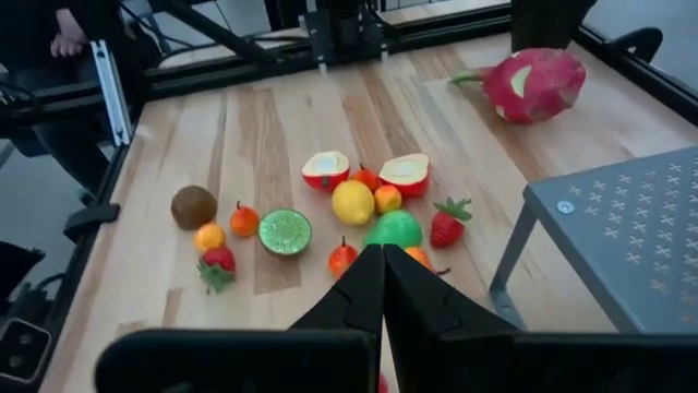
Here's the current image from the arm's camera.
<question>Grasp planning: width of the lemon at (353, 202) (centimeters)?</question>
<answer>4.4</answer>
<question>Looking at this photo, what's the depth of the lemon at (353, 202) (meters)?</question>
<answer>0.356</answer>
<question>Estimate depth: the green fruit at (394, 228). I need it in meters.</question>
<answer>0.345</answer>
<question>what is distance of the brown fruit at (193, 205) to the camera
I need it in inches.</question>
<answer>15.2</answer>
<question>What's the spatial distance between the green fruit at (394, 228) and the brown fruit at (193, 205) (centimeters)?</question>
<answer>21.9</answer>
